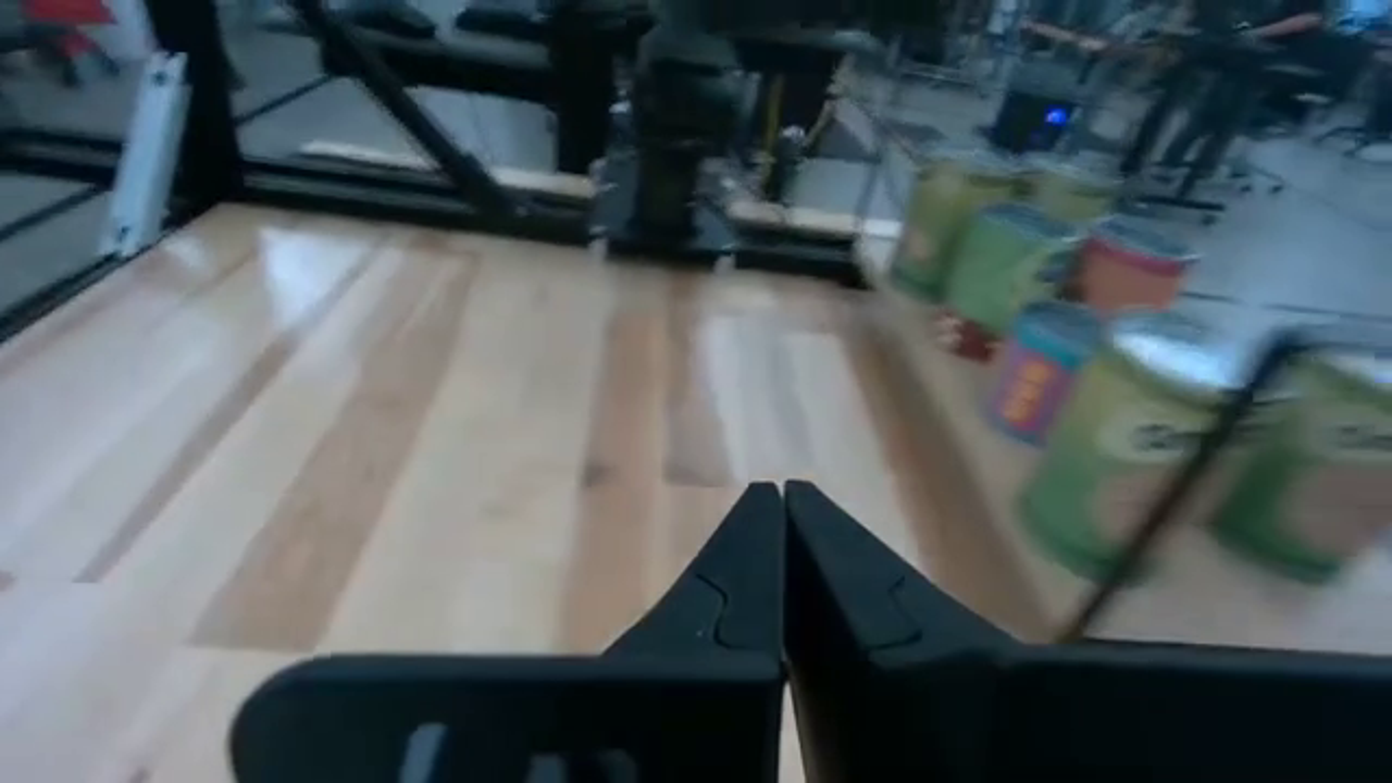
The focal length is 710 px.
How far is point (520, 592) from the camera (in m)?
0.305
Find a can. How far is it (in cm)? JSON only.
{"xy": [1055, 336], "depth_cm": 36.2}
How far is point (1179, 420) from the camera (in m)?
0.257
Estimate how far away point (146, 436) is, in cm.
34.8
